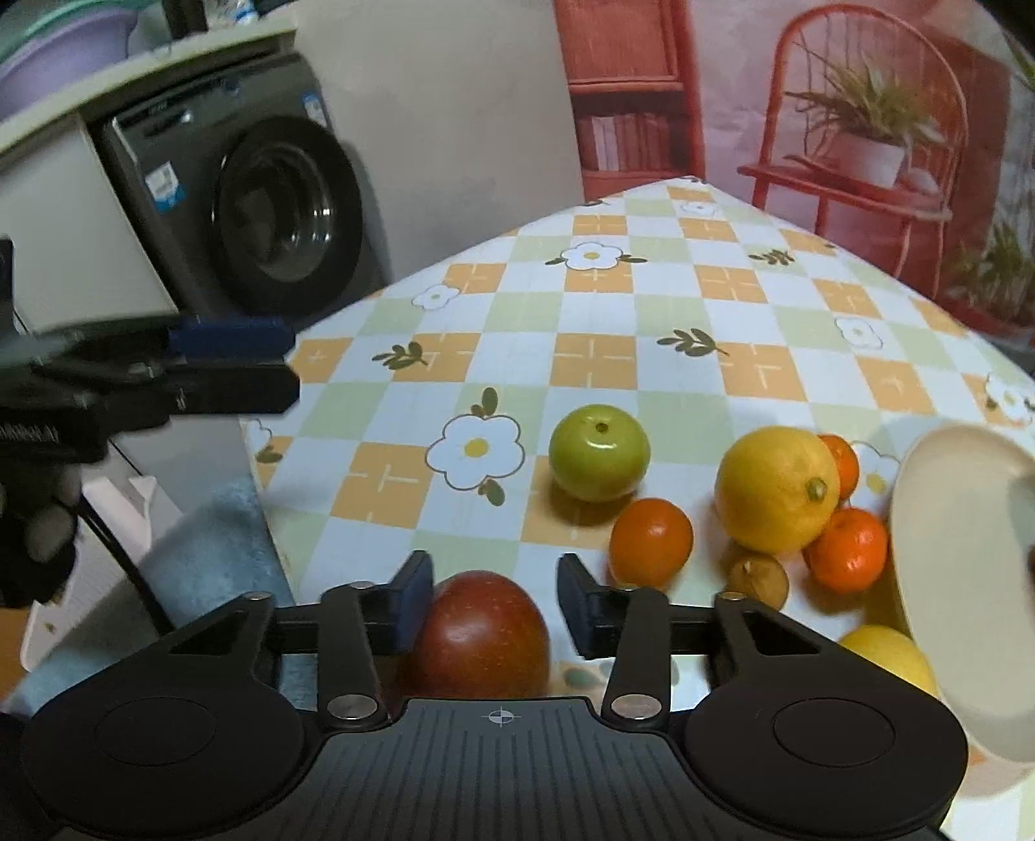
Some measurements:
> Sorting objects by depth in ascending order, with depth measured from the camera, which comes first, the red apple located at (483, 644) or the green apple located at (598, 447)?
the red apple
> If a waterline drawn on the image rose steadily from its bottom edge, which of the red apple located at (483, 644) or the green apple located at (598, 447) would it reach first?
the red apple
> Moving straight at a fixed speed, which of the green apple located at (598, 447) or the red apple located at (483, 644) would take the camera more seconds to touch?
the green apple
